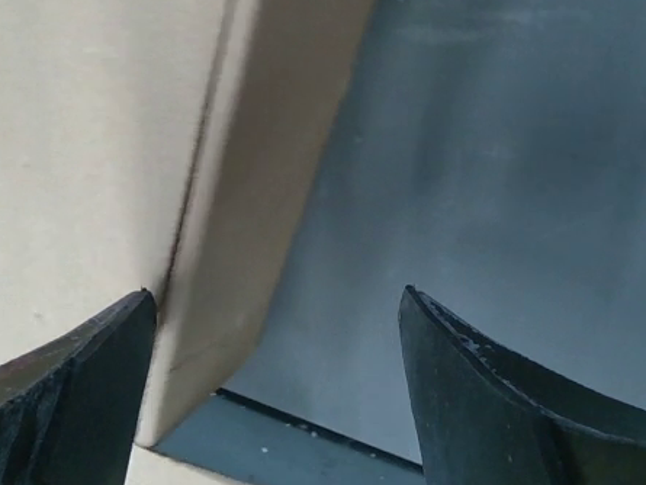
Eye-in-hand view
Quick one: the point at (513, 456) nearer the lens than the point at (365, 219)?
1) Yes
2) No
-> 1) Yes
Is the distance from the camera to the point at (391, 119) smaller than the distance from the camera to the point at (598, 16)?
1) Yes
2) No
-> 2) No
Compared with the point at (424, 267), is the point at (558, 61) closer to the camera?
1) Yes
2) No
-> 1) Yes
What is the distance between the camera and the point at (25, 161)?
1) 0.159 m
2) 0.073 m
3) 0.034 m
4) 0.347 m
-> 1) 0.159 m
